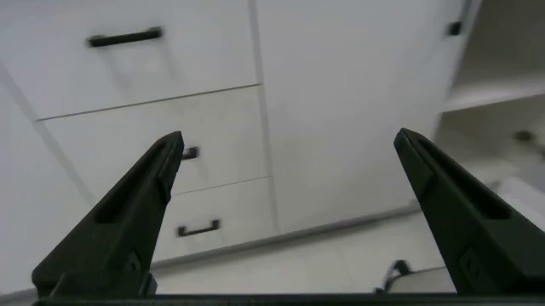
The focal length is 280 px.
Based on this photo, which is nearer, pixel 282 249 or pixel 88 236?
pixel 88 236

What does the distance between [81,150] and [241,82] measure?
0.316m

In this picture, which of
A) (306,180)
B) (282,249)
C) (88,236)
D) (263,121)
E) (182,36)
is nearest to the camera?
(88,236)

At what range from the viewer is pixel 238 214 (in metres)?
0.673

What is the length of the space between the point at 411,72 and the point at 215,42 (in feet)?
1.246

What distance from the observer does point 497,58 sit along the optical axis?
837mm

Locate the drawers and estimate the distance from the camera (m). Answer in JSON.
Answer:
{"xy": [153, 127], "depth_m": 0.502}

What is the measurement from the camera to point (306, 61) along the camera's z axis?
19.21 inches

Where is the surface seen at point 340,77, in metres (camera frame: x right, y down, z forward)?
(0.126, -0.144, 0.519)

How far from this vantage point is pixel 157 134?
1.677 ft

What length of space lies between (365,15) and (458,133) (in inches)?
28.89

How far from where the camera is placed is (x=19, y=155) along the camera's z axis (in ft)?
1.596

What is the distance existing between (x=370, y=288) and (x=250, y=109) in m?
0.565

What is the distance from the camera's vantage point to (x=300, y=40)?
1.521 feet

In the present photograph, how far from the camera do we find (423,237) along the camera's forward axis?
2.718ft

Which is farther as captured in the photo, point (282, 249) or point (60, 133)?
point (282, 249)

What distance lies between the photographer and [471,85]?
708mm

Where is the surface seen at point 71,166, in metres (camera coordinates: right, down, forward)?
(-0.377, 0.022, 0.517)
